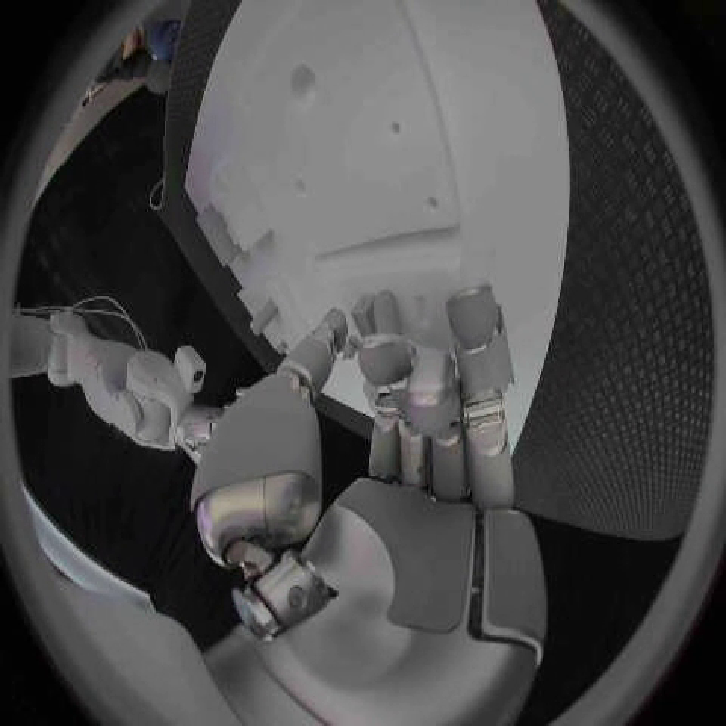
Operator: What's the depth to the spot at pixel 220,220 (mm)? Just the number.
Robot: 170
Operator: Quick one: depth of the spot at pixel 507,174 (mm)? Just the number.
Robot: 61
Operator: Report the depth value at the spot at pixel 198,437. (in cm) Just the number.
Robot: 23.0
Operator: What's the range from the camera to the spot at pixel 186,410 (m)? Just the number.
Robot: 0.242
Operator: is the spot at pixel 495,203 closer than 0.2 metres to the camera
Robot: yes
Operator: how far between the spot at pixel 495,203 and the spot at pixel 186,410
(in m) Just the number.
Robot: 0.387
